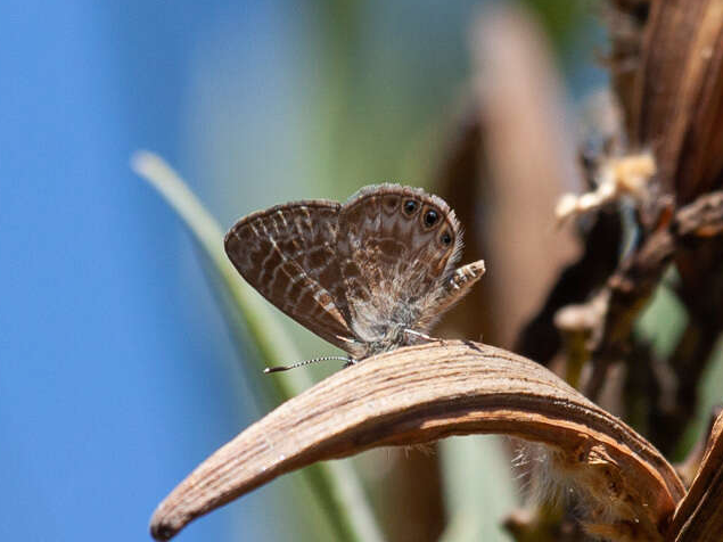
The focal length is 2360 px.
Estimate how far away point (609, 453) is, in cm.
13.9
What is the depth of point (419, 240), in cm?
15.4
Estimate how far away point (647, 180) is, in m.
0.165
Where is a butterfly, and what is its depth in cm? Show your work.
Pixel: (356, 265)
Opposite edges: (226, 254), (483, 272)
Span in pixels = √((483 - 226)² + (272 - 254)²) = 258 px
Physical span ≈ 1.7 cm
Depth = focal length · physical span / span in pixels = 2360 · 1.7 / 258 = 15.6 cm
